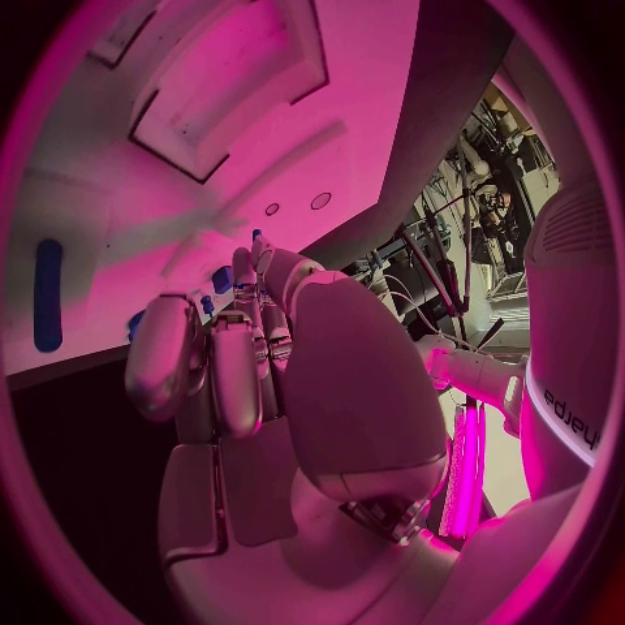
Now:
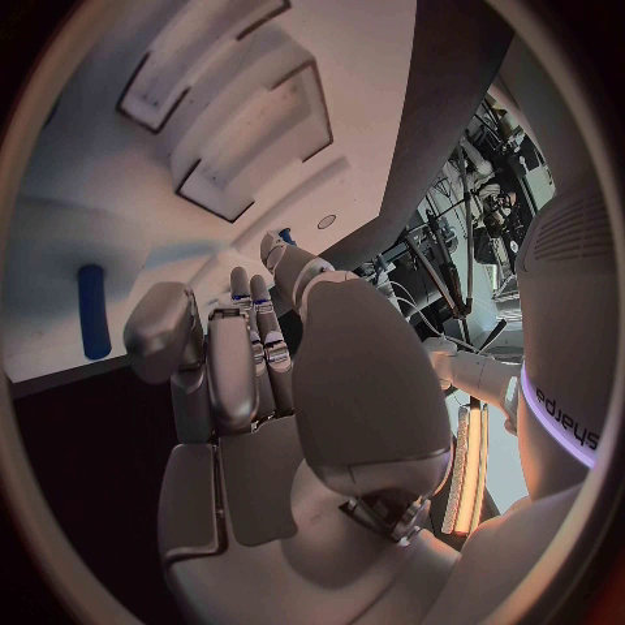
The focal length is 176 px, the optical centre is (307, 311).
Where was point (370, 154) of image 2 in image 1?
[371, 122]
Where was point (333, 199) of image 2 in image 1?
[329, 173]
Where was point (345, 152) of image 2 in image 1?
[343, 116]
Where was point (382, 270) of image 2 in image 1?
[377, 267]
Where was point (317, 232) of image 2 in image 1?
[310, 212]
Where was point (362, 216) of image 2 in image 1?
[360, 201]
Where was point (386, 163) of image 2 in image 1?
[388, 137]
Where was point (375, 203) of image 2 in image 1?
[374, 187]
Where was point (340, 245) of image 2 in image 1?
[335, 233]
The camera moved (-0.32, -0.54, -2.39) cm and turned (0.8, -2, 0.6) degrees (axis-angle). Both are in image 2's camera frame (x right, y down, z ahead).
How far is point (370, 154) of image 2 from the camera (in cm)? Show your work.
In image 1: (371, 122)
Lens distortion: too large to triangulate
Depth by eye ≈ 12.1 cm
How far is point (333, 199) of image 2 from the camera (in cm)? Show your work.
In image 1: (329, 173)
Lens distortion: too large to triangulate
Depth by eye ≈ 15.3 cm
